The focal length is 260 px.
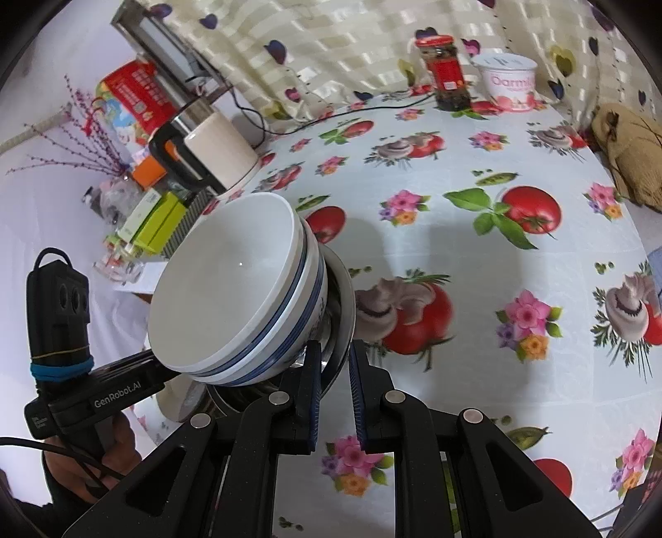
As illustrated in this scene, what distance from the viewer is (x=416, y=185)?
10.59 inches

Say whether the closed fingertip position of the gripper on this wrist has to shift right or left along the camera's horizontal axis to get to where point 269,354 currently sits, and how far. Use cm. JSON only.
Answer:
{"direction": "left", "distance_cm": 2.6}

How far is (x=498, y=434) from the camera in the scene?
5.3 centimetres

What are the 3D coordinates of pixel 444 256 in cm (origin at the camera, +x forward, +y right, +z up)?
(20.9, 10.2, 2.2)

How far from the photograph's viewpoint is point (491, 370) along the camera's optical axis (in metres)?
0.146

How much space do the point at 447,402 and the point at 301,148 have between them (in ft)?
1.671

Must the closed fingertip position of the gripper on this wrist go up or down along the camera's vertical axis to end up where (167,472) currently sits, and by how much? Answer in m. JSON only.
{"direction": "down", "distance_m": 0.017}

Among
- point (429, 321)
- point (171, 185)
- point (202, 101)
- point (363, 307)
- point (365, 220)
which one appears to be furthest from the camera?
point (171, 185)

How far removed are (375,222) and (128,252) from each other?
30.83 inches

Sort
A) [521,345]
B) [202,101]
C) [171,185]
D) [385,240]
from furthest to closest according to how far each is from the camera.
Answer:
[171,185]
[202,101]
[385,240]
[521,345]

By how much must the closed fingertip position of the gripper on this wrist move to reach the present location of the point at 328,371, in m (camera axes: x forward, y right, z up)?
(-0.009, -0.002, -0.008)

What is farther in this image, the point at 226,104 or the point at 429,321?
the point at 226,104

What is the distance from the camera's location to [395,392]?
77 millimetres

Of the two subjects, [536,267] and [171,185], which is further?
[171,185]

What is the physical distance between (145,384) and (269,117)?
2.074 ft

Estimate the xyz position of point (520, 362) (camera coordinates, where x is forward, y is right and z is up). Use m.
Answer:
(0.137, 0.135, -0.057)

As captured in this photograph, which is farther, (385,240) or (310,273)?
(385,240)

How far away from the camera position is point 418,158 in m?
0.293

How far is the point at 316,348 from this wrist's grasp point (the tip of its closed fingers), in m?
0.025

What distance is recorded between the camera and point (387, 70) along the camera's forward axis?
1.264 ft

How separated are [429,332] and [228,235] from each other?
161 millimetres

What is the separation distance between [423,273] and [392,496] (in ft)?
0.607

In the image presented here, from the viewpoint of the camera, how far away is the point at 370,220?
0.275 meters

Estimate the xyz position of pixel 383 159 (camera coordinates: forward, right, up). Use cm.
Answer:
(32.4, 7.5, 17.2)

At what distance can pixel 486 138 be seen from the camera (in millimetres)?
255

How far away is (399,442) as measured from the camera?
6.4 centimetres

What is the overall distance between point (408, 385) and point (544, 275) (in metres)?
0.144
